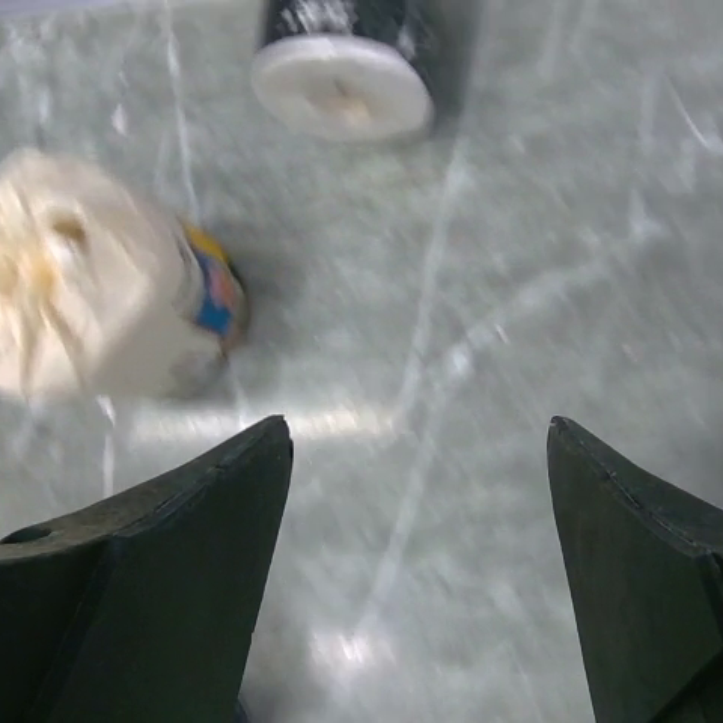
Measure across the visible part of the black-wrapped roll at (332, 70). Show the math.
True span ~ 9.1 cm
Endpoints: (253, 70), (422, 70)
Apparent span = 422 - 253 = 169 px
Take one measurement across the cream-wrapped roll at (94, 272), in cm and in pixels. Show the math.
True span ~ 11.0 cm
Endpoints: (94, 166), (94, 393)
Apparent span = 393 - 166 = 227 px
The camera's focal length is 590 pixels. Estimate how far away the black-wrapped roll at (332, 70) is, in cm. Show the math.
Depth = focal length * true span / apparent span = 590 * 9.1 / 169 = 31.8 cm
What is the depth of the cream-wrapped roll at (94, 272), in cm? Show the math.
Depth = focal length * true span / apparent span = 590 * 11.0 / 227 = 28.6 cm
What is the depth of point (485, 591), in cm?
34.6
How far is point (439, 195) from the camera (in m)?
0.38
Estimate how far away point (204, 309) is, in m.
0.33
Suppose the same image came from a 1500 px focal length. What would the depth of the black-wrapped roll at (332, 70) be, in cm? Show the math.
Depth = focal length * true span / apparent span = 1500 * 9.1 / 169 = 80.8 cm
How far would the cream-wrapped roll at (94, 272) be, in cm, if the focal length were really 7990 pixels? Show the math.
Depth = focal length * true span / apparent span = 7990 * 11.0 / 227 = 387.2 cm
